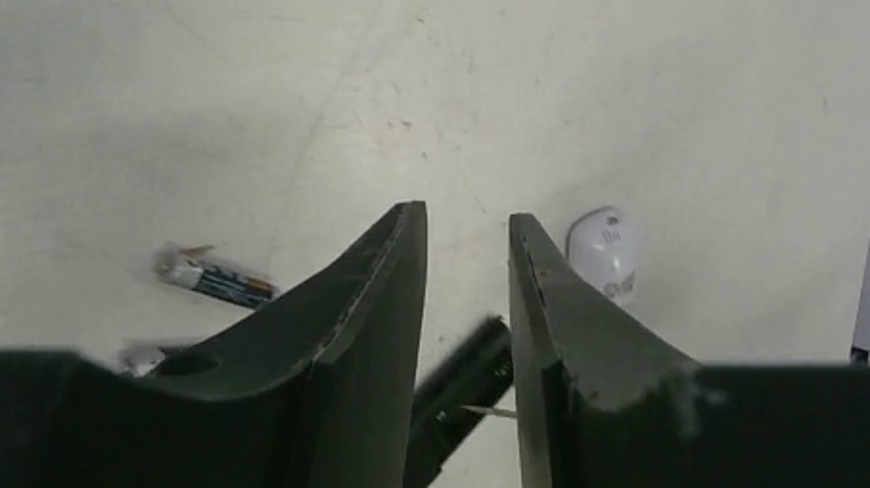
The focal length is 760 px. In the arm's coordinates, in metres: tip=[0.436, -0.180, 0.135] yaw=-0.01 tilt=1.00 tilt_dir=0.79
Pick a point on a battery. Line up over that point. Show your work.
Battery: pixel (190, 268)
Where the gripper would land: (194, 133)
Offset right in the image ≈ -0.005 m
Offset up in the image ≈ -0.042 m
Image right, in the arm's axes = (cos(yaw), sin(yaw)) = (cos(-0.01), sin(-0.01)) = (1.000, -0.010)
Image up, in the arm's axes = (-sin(yaw), cos(yaw)) = (0.010, 1.000)
Move = offset right × image right + offset up × image up = -0.005 × (1.000, -0.010) + (-0.042) × (0.010, 1.000) = (-0.005, -0.042) m
Goal = tip + move = (0.436, -0.180) + (-0.005, -0.042) = (0.431, -0.222) m
Length of the move = √((-0.005)² + (-0.042)²) = 0.042 m
Lined up before moving (within 0.02 m)? 0.042 ≥ 0.02, so no
